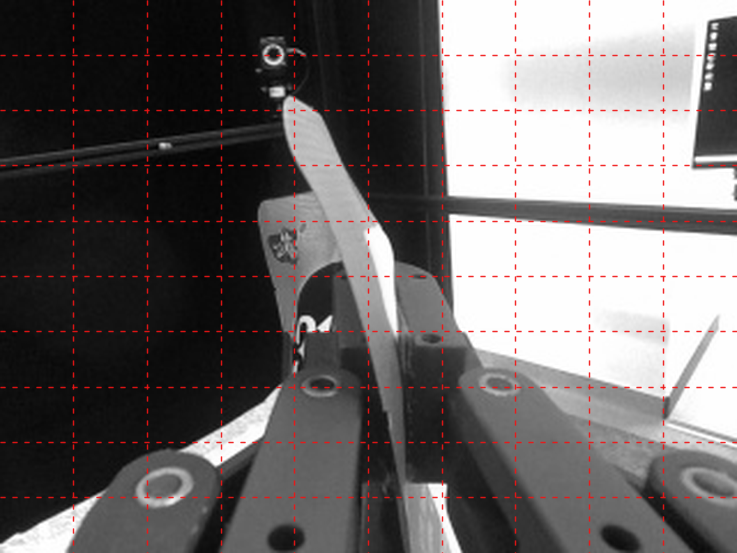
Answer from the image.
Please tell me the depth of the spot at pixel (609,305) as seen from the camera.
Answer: 5.4 ft
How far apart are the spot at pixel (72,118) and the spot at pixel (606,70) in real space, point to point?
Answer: 4.6 ft
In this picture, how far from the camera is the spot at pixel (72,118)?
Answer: 3.5 ft
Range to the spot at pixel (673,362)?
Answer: 5.4 ft
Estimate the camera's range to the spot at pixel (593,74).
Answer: 4.8 ft
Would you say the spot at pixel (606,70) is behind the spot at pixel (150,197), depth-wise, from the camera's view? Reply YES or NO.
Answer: YES
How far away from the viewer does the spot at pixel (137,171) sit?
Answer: 3.9 ft
